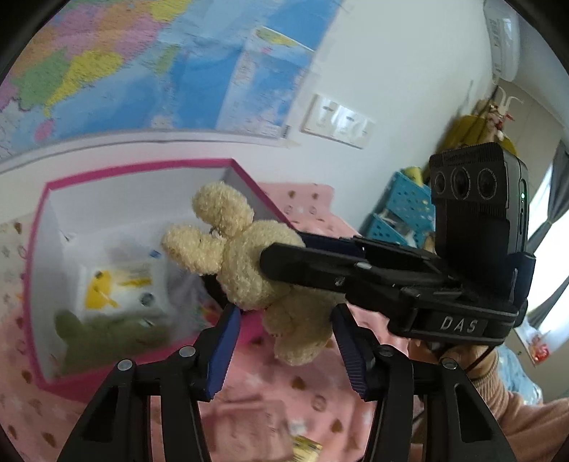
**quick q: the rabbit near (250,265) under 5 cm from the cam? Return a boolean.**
False

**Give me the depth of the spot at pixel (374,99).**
Roughly 45.5 cm.

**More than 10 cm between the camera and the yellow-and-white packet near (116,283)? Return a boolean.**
True

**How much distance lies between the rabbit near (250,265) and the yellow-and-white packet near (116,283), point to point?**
Roughly 20.3 cm.

